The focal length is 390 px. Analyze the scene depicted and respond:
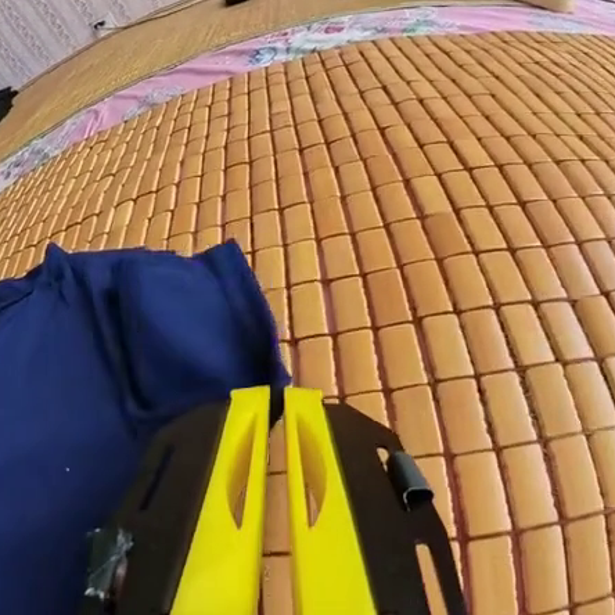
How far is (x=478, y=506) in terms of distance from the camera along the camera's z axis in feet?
0.502

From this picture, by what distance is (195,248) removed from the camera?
298 millimetres

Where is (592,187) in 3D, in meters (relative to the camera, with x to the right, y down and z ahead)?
(0.212, -0.099, 0.247)

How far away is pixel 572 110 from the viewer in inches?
12.10

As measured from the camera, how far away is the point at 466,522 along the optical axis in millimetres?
150

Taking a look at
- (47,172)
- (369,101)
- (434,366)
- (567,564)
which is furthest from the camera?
(47,172)

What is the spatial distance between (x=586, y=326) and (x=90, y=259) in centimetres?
35.4

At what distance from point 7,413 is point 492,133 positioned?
1.525ft

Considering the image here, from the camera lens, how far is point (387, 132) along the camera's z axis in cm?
32.8

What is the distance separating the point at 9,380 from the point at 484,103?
0.498m

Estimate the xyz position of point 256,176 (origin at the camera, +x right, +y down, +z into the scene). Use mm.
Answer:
(-42, -115, 334)

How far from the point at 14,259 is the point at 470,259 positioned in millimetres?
474

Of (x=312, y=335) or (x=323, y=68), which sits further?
(x=323, y=68)

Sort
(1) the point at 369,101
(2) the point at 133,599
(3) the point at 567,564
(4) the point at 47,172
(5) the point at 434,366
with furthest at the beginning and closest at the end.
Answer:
(4) the point at 47,172
(1) the point at 369,101
(5) the point at 434,366
(3) the point at 567,564
(2) the point at 133,599

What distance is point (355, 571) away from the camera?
0.193 feet

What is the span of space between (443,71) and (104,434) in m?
0.468

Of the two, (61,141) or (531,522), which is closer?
(531,522)

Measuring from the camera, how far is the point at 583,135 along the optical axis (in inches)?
11.22

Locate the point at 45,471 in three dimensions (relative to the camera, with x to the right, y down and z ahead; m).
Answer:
(-0.180, 0.105, 0.209)

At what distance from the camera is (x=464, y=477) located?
162 millimetres

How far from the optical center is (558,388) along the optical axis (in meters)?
0.176

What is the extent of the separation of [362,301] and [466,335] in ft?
0.210

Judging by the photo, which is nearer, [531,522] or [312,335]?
[531,522]
